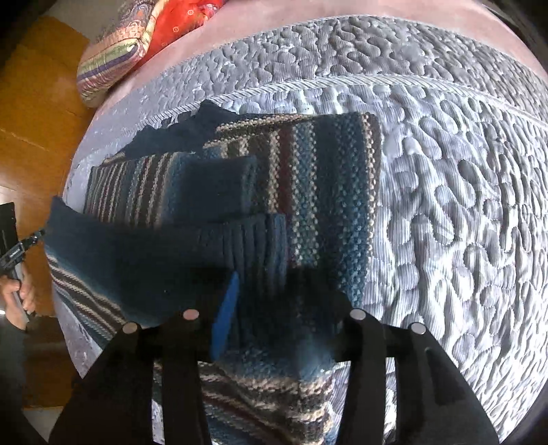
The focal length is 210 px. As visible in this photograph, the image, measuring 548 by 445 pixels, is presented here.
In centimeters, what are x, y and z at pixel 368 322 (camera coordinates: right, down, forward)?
(3.9, 4.0, 7.4)

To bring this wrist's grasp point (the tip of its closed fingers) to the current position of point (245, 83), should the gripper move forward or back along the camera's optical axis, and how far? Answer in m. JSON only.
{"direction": "forward", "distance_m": 0.080}

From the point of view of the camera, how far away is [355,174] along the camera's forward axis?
128 millimetres

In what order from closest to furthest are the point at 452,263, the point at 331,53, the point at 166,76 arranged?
the point at 452,263, the point at 331,53, the point at 166,76

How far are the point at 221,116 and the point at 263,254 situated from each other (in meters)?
0.166

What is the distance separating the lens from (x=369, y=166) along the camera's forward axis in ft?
0.417

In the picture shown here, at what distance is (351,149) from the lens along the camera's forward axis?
0.428 ft

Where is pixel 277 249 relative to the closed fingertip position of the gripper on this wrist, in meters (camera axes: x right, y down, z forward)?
(0.000, -0.021, 0.008)

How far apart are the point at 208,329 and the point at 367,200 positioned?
114mm

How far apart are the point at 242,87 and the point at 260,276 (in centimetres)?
21.5

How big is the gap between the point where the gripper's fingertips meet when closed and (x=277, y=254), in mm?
20

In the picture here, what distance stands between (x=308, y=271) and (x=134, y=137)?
1.199 feet

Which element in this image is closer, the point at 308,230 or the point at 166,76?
the point at 308,230

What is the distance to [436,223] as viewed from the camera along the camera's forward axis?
120 mm

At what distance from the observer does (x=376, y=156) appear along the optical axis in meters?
0.128

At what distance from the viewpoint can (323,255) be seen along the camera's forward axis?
0.436ft

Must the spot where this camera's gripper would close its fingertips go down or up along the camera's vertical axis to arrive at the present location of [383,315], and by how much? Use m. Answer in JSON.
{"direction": "down", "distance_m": 0.025}

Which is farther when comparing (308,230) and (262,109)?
(262,109)

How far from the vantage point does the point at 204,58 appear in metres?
0.257

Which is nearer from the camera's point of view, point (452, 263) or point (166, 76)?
point (452, 263)

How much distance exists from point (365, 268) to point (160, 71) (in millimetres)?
534

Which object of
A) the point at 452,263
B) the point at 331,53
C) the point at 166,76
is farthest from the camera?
the point at 166,76

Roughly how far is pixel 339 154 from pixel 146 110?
0.374 metres

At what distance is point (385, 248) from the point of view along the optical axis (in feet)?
0.438

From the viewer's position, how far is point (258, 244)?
0.139 meters

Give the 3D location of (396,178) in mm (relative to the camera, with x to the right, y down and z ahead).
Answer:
(91, -36, 137)

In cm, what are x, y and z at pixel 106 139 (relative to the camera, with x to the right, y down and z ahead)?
(-43.1, -22.2, 37.3)
